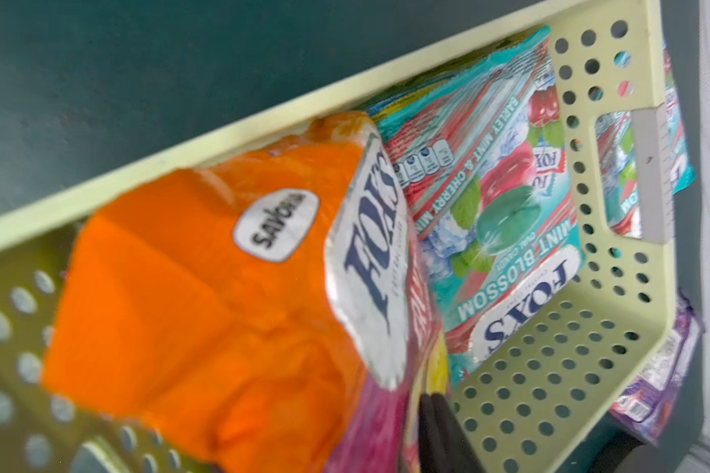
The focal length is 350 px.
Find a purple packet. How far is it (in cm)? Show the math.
Position in the image: (643, 405)
Edges: (630, 431), (696, 319)
Size in the image = sqrt((696 - 630)**2 + (431 - 319)**2) = 130 px
Real size ~ 13.9 cm
Distance from the camera = focal length * real size / size in the image = 350 * 13.9 / 130 = 37.4 cm
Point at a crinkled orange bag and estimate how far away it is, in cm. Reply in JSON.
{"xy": [249, 324], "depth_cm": 6.1}
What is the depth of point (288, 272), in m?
0.067
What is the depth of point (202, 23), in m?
0.170
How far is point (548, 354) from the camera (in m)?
0.258
